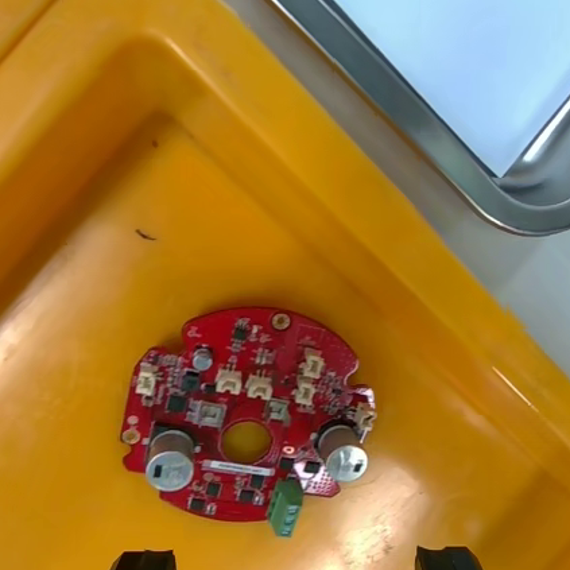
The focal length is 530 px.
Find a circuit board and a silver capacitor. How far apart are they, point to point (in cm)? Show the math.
Circuit board: at (293, 377), depth ≈ 19.3 cm
Silver capacitor: at (170, 458), depth ≈ 17.9 cm
Offset across the image ≈ 4.9 cm
Depth offset = 19.3 − 17.9 = 1.4 cm
Straight-line distance = √(offset across the image² + depth offset²) = √(4.9² + 1.4²) = 5.1 cm
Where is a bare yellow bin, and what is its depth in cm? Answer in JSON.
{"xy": [123, 105], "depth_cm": 15.0}
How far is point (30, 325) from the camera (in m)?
0.18
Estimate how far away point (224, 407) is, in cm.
19.3
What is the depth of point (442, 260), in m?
0.14
